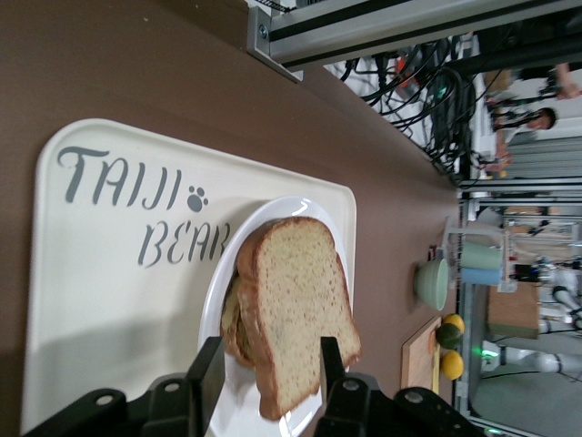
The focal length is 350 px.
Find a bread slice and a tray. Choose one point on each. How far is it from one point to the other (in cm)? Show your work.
Bread slice: pixel (294, 300), depth: about 27.4 cm
Tray: pixel (140, 209), depth: about 22.3 cm
Offset in the image plane: about 12.0 cm
Depth offset = 27.4 - 22.3 = 5.1 cm
Straight-line distance = sqrt(offset in the image plane^2 + depth offset^2) = sqrt(12.0^2 + 5.1^2) = 13.0 cm
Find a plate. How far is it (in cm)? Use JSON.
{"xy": [237, 418], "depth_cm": 30.5}
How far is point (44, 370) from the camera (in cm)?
17.9
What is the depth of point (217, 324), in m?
0.256
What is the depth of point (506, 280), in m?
1.138
